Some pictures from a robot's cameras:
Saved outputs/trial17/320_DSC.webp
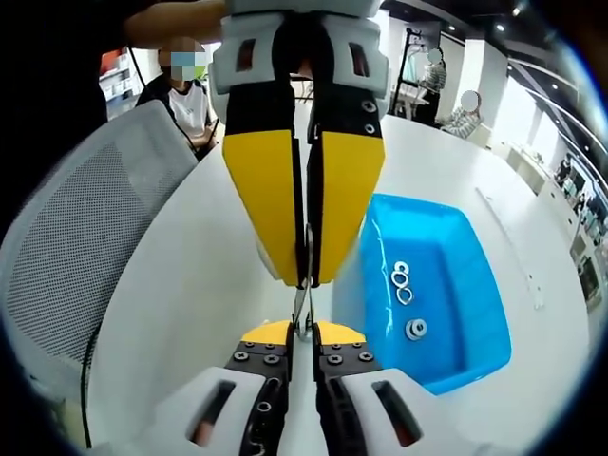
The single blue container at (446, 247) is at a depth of 19 cm.
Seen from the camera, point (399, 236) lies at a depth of 20 cm.
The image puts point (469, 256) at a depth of 15 cm.
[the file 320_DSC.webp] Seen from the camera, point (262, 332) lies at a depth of 9 cm.
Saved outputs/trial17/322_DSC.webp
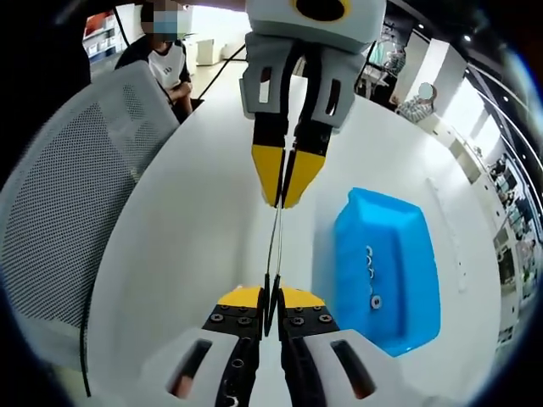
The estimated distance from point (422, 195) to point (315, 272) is 31 cm.
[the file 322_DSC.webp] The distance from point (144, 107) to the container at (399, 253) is 44 cm.
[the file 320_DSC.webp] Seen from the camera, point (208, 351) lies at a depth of 12 cm.
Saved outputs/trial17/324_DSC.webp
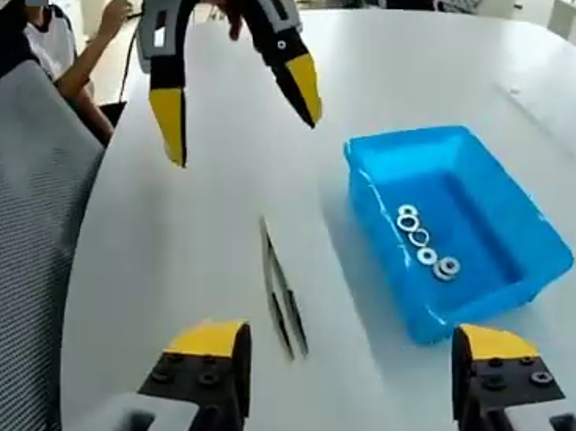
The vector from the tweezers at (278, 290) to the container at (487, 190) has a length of 19 cm.
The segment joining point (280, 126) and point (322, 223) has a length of 15 cm.
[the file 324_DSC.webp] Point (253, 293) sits 23 cm from the camera.
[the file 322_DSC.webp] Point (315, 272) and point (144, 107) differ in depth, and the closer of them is point (315, 272).
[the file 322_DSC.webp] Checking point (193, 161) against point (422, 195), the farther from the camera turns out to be point (422, 195).
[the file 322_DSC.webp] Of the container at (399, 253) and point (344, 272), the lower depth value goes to point (344, 272).
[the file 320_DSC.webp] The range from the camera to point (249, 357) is 7 cm.
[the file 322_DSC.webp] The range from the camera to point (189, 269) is 15 cm.
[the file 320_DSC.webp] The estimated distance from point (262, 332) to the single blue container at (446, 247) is 21 cm.
